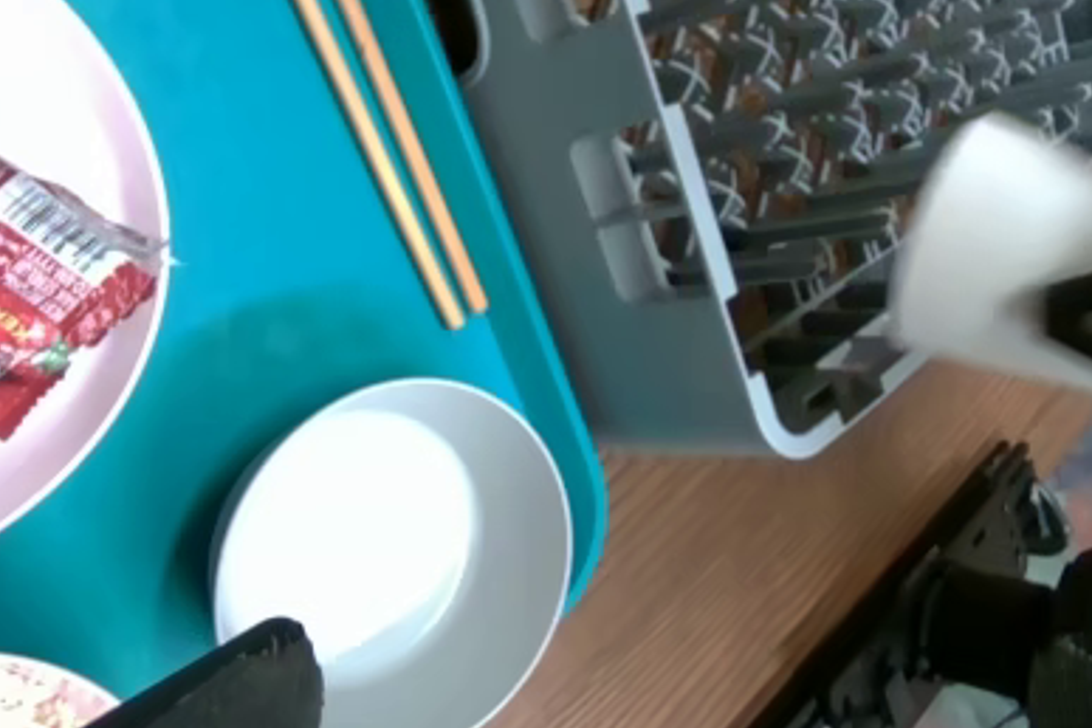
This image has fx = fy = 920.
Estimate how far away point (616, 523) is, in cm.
40.2
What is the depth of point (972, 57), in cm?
55.4
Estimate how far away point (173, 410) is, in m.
0.284
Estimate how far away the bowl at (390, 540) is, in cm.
30.8
